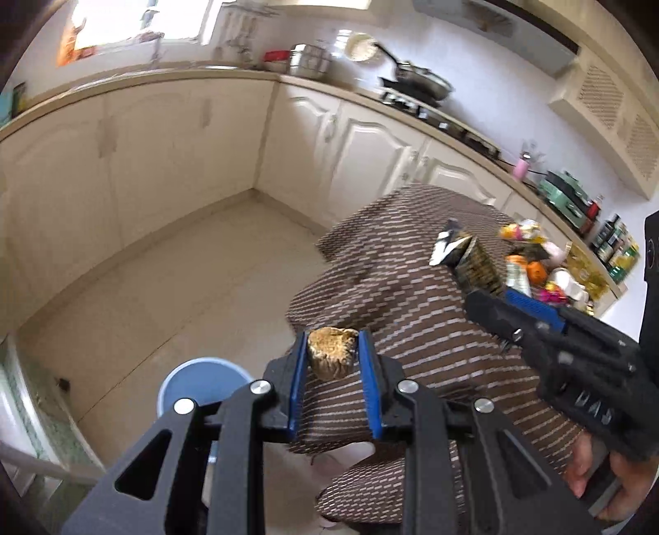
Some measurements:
### If I'm looking through this camera, how far away is the point at (191, 290), in centimeters?
Looking through the camera, the point at (191, 290) is about 91.6 centimeters away.

### Need the closer of the point at (282, 326) and the point at (447, 277) to the camera.
In the depth comparison of the point at (282, 326) and the point at (447, 277), the closer one is the point at (447, 277).

### Along the viewing direction, how far away is the point at (512, 289), in centimeters?
The camera depth at the point at (512, 289) is 14.0 centimeters.

### closer to camera: the point at (444, 354) or the point at (421, 157)?
Between the point at (444, 354) and the point at (421, 157), the lens is nearest to the point at (444, 354).

### please estimate depth for the point at (126, 292)
Answer in centimeters.
The camera sees the point at (126, 292) at a depth of 78.4 centimeters.

